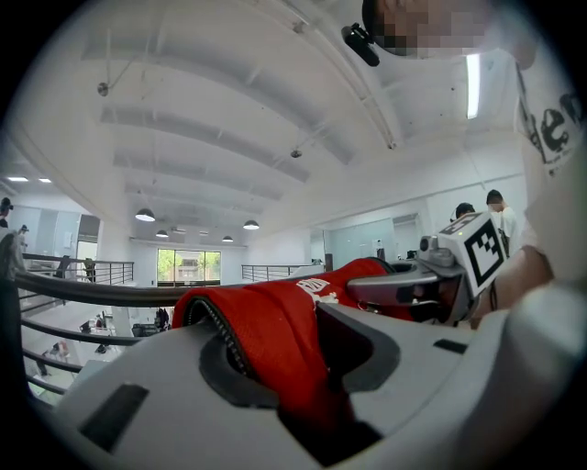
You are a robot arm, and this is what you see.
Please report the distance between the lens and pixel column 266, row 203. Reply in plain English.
Its depth is about 5.61 m.

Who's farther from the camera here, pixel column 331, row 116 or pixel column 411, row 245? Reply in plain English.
My answer is pixel column 411, row 245.

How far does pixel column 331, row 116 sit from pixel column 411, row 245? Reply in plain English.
5.29 m

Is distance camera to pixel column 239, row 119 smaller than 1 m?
No

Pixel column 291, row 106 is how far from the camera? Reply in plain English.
Estimated at 1.95 m.

